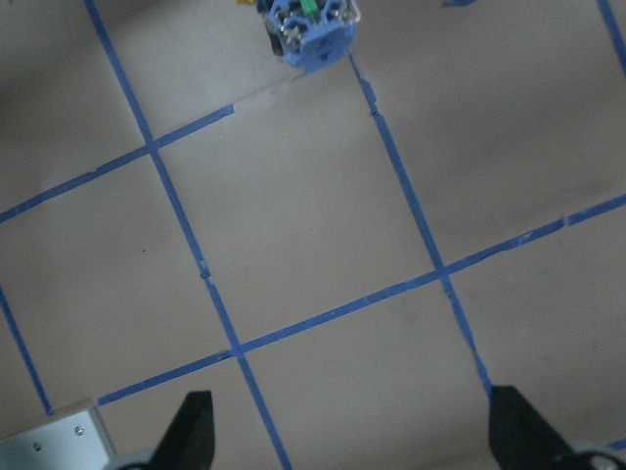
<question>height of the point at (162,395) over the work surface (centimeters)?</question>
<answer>roughly 0.0 cm</answer>
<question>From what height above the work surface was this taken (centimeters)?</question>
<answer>roughly 48.5 cm</answer>
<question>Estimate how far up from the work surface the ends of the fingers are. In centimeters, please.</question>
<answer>roughly 33.0 cm</answer>
